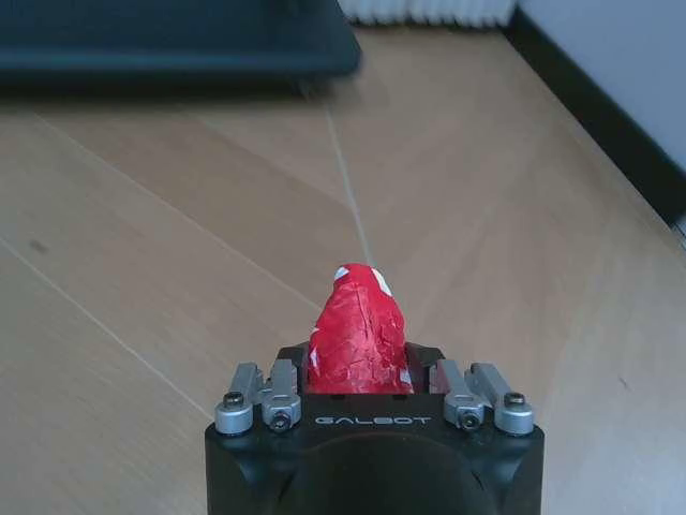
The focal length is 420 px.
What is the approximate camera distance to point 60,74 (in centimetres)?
49.5

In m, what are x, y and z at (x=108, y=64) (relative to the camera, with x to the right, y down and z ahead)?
(-0.275, -0.236, 0.500)

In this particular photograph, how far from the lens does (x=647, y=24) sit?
1.933 feet

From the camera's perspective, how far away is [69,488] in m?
0.304

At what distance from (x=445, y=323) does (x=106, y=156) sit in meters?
0.446

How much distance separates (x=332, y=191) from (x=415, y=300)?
0.178 meters

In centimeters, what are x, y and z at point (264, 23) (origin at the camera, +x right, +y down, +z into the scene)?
(-10.4, -33.7, 59.0)

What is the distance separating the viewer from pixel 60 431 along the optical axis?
0.325m

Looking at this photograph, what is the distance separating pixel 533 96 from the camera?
2.451ft

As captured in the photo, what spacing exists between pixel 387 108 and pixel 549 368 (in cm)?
44.2

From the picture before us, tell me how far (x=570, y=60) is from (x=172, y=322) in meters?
0.765

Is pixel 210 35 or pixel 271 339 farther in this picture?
pixel 210 35

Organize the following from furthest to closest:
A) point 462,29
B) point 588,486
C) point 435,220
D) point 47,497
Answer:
point 462,29 > point 435,220 > point 588,486 > point 47,497

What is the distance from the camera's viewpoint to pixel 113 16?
546 millimetres

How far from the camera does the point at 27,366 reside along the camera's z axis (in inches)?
13.81

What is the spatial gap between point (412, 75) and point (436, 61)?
0.083m

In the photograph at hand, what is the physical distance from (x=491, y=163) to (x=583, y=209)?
0.139 meters

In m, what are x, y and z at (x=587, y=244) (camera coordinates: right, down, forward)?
(0.320, -0.021, 0.532)

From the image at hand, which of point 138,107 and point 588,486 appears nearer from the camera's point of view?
point 588,486

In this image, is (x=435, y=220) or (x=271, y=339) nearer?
(x=271, y=339)

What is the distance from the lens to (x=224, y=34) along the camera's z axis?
1.825 ft

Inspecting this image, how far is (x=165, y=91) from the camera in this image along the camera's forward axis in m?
0.601

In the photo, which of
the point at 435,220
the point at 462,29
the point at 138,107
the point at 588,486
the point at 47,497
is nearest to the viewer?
the point at 47,497
